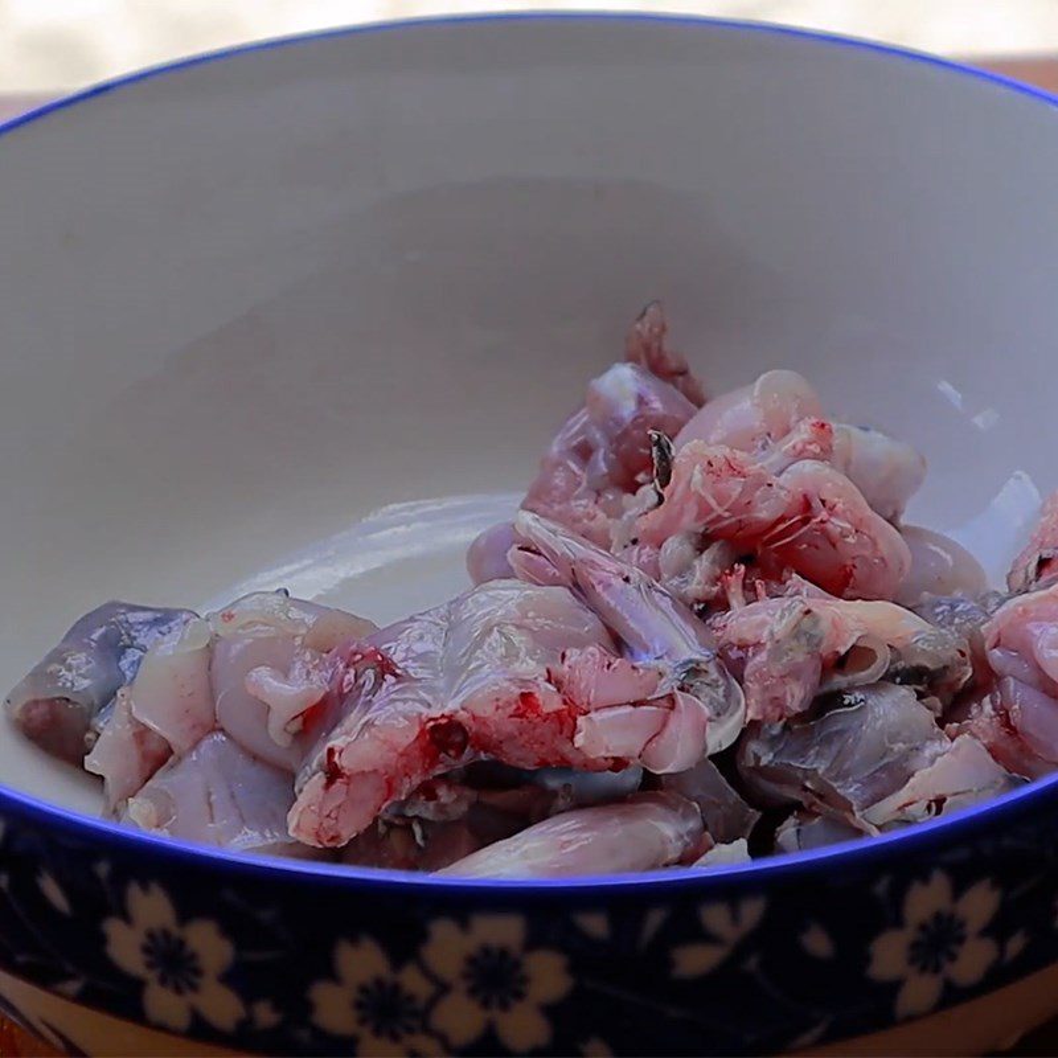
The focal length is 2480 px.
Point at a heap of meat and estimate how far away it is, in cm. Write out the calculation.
Pixel: (602, 661)
Opposite edges: (46, 749), (1054, 590)
Span in the image = √((1054 - 46)² + (749 - 590)²) = 1020 px
True span ≈ 16.3 cm
Distance = focal length · true span / span in the image = 2480 · 16.3 / 1020 = 39.6 cm
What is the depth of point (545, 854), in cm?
35.8
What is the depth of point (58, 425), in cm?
52.2
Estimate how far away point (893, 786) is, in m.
0.381
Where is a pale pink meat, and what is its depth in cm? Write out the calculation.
Pixel: (520, 687)
Opposite edges: (310, 754), (706, 631)
Span in the image = √((706 - 310)² + (754 - 631)²) = 415 px
True span ≈ 6.4 cm
Distance = focal length · true span / span in the image = 2480 · 6.4 / 415 = 38.2 cm
